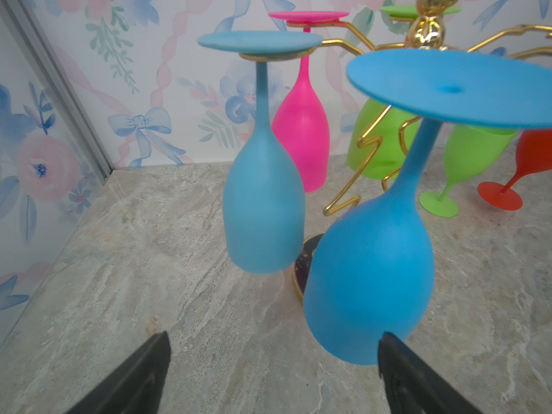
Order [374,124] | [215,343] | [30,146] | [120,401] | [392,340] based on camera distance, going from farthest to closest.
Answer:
[30,146] → [215,343] → [374,124] → [392,340] → [120,401]

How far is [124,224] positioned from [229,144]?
0.999ft

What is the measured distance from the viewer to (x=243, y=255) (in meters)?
0.211

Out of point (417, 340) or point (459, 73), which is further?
point (417, 340)

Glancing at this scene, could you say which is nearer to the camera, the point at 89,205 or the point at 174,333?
the point at 174,333

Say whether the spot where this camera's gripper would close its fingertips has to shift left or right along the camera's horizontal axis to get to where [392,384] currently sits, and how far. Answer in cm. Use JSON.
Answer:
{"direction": "right", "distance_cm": 4.4}

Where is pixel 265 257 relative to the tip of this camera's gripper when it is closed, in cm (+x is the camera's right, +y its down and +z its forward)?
(-0.8, -1.1, 11.4)

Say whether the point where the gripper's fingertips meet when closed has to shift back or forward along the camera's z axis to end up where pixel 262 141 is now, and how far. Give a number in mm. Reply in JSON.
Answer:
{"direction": "forward", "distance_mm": 85}

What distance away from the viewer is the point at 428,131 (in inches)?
3.84

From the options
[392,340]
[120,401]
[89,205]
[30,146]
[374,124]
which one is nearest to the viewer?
[120,401]

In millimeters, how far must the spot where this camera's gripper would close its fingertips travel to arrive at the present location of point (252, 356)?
242

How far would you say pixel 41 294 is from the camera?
353mm

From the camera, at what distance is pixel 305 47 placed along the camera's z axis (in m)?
0.127

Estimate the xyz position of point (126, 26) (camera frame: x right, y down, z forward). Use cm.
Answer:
(-28.7, -32.3, 44.8)

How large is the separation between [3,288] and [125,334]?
0.233m

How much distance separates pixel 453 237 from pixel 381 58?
17.87 inches

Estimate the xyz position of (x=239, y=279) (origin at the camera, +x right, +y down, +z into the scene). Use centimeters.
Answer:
(-5.9, 11.0, 37.3)

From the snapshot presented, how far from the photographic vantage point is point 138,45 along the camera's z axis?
469mm

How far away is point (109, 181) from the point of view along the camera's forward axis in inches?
21.60

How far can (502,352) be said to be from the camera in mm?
303

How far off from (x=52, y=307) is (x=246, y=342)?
29.9cm

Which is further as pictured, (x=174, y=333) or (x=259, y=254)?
(x=174, y=333)

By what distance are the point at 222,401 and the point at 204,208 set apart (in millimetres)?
318

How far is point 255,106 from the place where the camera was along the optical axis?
1.864 feet

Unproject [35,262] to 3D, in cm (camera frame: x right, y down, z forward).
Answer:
(-44.1, 9.4, 41.6)

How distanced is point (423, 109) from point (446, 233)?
478 mm

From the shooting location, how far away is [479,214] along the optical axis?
1.575 feet
